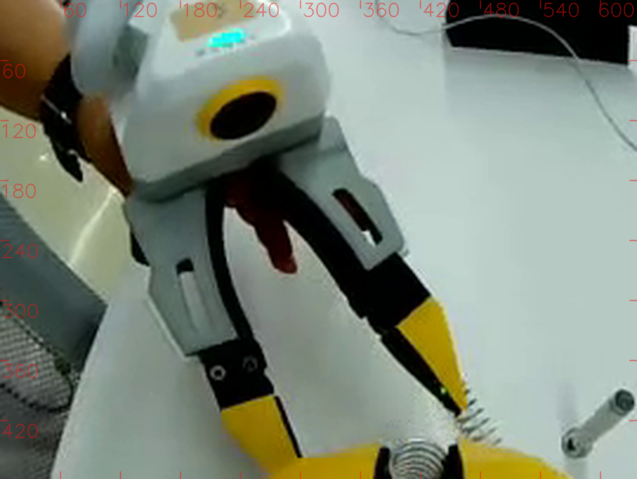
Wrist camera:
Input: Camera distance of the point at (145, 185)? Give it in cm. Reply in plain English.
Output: In camera coordinates, the point at (145, 185) has a depth of 16.5 centimeters.
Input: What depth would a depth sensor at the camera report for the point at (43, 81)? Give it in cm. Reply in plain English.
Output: The distance from the camera to the point at (43, 81) is 22.3 centimeters.
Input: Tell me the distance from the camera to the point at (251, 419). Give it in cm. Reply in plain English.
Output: Relative to the camera, the point at (251, 419) sits at a depth of 16.8 centimeters.
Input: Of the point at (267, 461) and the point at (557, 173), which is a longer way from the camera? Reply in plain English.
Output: Between the point at (557, 173) and the point at (267, 461), the one that lies farther from the camera is the point at (557, 173).
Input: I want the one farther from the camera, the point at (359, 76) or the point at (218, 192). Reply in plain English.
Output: Given the point at (359, 76) and the point at (218, 192), the farther one from the lens is the point at (359, 76).
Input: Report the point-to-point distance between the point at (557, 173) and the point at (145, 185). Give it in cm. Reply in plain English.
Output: The Euclidean distance from the point at (557, 173) to the point at (145, 185) measures 31.5 centimeters.
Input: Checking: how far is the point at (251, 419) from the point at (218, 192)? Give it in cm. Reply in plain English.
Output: Taking depth into account, the point at (251, 419) and the point at (218, 192) are 8.6 centimeters apart.
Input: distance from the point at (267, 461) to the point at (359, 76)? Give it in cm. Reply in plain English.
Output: Straight-line distance, the point at (267, 461) to the point at (359, 76): 37.7 centimeters.
